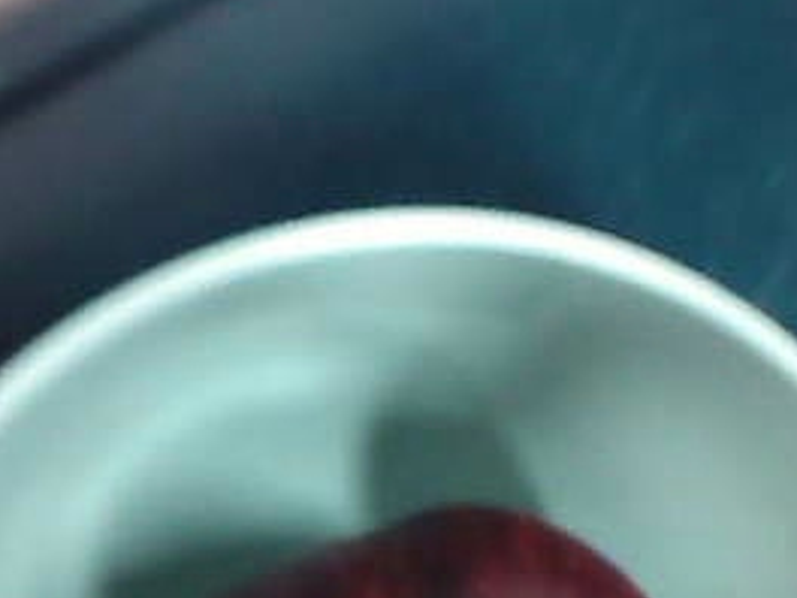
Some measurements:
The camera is 194 mm above the table.
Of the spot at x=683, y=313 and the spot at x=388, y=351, the spot at x=388, y=351 is lower.
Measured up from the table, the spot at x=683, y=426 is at 32 mm.
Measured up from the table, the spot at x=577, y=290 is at 42 mm.
